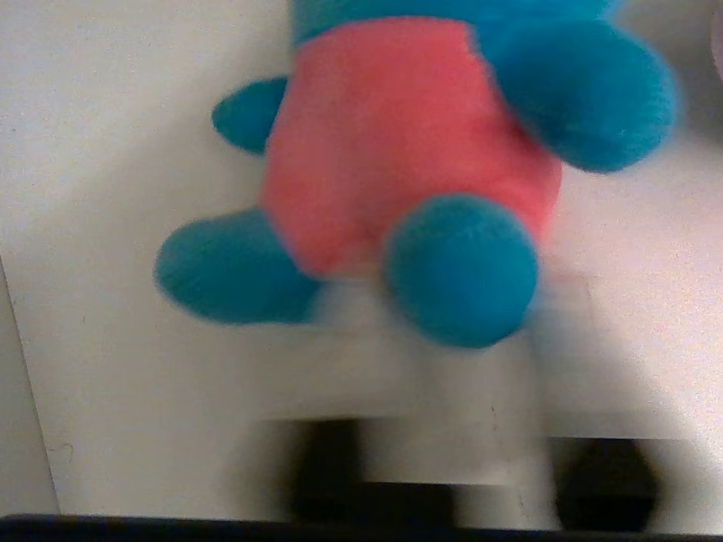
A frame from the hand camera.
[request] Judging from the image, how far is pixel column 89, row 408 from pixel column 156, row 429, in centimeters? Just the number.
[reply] 2.4
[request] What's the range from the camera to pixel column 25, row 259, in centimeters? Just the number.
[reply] 19.5
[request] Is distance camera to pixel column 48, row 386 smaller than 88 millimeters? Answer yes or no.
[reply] no
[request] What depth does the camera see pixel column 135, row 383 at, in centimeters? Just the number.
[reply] 19.1
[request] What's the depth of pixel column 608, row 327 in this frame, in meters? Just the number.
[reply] 0.150
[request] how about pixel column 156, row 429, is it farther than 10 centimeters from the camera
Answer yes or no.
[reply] yes
